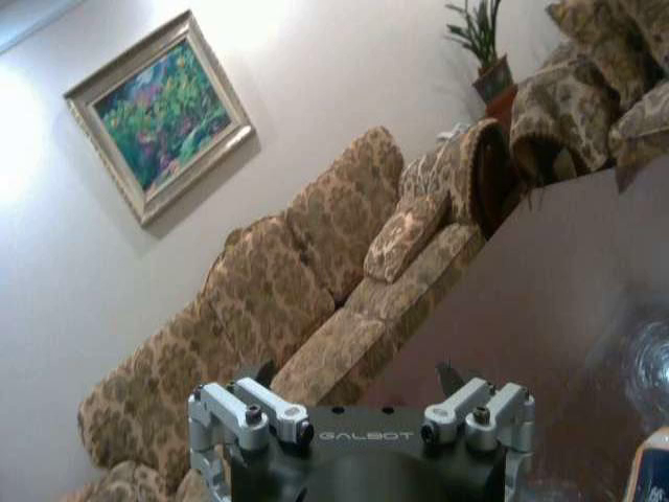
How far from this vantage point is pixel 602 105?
121.6 cm

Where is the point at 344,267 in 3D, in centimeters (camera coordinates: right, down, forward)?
(4.1, 3.6, 188.7)

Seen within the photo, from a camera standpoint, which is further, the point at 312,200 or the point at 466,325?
the point at 312,200

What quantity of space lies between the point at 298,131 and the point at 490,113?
1.366 meters

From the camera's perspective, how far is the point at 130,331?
1933 mm

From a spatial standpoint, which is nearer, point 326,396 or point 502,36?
point 326,396

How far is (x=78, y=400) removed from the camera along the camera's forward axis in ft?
6.071

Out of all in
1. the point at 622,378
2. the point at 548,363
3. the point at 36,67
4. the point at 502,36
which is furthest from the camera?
the point at 502,36

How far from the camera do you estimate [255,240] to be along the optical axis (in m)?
1.879

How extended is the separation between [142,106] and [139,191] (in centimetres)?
37.1

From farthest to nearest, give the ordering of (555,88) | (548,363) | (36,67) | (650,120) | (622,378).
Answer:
(36,67) → (555,88) → (650,120) → (548,363) → (622,378)

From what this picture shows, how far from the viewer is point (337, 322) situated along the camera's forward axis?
1.661 meters

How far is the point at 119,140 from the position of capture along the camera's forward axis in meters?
1.918

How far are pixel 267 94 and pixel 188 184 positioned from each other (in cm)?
65.2

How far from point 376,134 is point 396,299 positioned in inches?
36.40

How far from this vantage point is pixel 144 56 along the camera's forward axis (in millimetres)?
1944

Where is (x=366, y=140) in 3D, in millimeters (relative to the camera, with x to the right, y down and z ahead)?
(174, -522, 2011)

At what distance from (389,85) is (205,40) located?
1.229m

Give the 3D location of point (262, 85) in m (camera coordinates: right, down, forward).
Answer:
(-0.474, -0.832, 2.175)

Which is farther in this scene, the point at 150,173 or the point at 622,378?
the point at 150,173

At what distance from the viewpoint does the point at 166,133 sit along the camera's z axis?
2005mm

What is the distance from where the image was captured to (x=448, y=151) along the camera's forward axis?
1585 mm

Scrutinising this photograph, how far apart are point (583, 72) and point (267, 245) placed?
1517 mm
